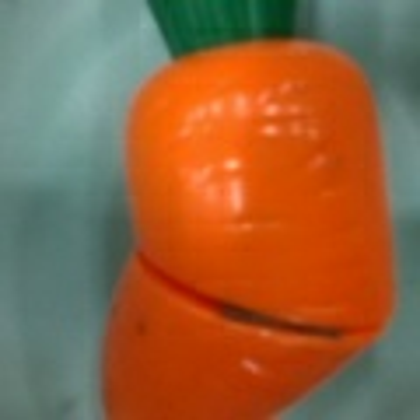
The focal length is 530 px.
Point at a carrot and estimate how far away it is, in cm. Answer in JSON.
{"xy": [264, 264], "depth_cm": 5.9}
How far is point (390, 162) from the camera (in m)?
0.095
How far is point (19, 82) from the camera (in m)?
0.095
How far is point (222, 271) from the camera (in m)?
0.060
